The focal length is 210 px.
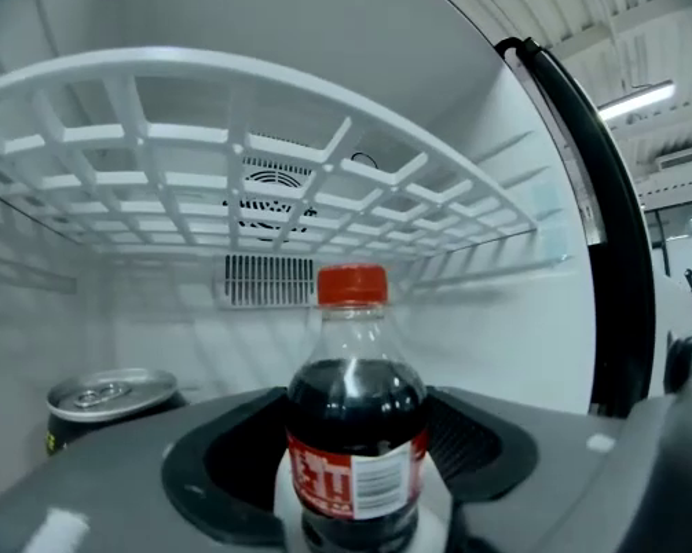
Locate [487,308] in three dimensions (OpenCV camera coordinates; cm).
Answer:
(13.6, 3.0, 17.6)

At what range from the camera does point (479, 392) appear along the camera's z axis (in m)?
0.17

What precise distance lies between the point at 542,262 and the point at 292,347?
0.789ft

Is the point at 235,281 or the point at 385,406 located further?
the point at 235,281

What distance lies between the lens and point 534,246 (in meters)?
0.14

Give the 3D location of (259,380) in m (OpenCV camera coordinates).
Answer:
(-0.082, 0.097, 0.175)

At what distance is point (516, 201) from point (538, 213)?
6.7cm

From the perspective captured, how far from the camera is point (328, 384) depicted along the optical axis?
0.09m

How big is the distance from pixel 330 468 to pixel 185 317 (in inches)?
6.42

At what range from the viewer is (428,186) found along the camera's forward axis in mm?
243

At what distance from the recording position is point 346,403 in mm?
81

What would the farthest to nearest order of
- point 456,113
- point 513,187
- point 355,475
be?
point 456,113, point 513,187, point 355,475

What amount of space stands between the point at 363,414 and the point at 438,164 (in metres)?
0.11

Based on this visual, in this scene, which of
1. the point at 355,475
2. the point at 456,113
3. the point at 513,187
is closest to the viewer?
the point at 355,475

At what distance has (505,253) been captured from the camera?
164 millimetres

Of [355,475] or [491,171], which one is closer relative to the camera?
[355,475]

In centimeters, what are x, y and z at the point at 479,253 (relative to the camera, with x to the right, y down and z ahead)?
(13.2, -2.4, 18.6)

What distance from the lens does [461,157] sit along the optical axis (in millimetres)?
74

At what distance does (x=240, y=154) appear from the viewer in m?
0.07

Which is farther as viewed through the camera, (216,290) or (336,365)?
(216,290)

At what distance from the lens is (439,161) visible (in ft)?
0.24

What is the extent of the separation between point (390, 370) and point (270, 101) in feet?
0.94

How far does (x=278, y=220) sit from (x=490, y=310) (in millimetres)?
197
